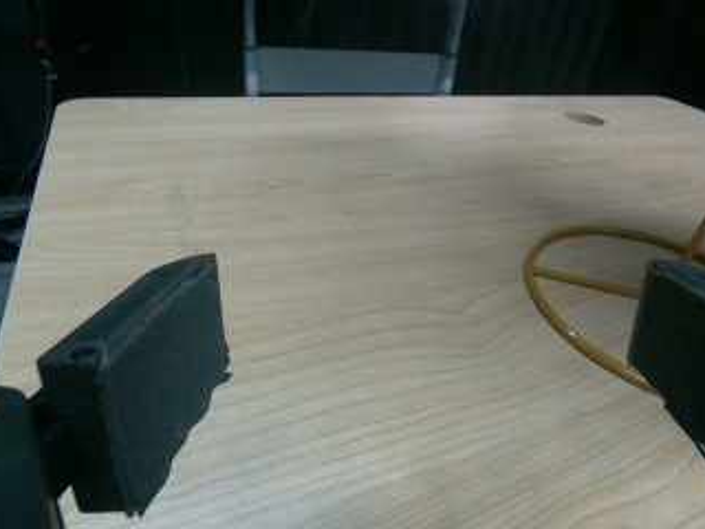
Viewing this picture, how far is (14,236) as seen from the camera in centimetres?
125.3

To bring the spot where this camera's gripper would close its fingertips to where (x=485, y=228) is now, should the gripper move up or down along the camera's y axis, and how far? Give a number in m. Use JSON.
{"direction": "up", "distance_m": 0.032}

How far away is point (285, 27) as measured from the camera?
1.832 metres

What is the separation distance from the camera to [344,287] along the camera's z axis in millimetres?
254

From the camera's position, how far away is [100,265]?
0.830 ft

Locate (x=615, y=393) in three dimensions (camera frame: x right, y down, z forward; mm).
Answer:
(118, 58, 207)

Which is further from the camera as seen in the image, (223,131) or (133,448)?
(223,131)

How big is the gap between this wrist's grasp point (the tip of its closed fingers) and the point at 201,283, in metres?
0.051

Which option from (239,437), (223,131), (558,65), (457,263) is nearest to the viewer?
(239,437)

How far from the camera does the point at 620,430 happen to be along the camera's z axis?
0.622 ft

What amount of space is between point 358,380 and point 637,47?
1.660 meters

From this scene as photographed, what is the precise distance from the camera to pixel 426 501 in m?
0.161

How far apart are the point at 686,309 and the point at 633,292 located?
0.719 feet

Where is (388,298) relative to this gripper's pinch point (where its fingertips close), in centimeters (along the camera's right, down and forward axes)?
(0.2, 1.0, 13.8)

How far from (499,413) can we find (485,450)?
2.0 cm

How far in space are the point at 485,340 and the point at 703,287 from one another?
0.511 feet

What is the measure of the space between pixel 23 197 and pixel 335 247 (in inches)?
54.64

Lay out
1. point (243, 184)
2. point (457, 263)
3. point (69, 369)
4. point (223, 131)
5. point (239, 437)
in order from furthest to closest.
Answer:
1. point (223, 131)
2. point (243, 184)
3. point (457, 263)
4. point (239, 437)
5. point (69, 369)

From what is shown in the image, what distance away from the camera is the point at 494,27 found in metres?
2.315

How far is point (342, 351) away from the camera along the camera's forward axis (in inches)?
8.50

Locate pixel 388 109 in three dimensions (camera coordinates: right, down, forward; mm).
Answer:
(40, -169, 520)

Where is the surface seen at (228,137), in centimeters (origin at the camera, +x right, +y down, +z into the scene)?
(-10.4, -10.7, 41.1)

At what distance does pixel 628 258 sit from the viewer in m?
0.304

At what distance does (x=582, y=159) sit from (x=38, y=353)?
1.483 feet

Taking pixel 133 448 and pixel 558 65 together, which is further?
pixel 558 65

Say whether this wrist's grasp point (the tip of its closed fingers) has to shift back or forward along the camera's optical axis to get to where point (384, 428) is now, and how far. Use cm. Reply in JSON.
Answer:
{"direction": "forward", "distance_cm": 7.1}
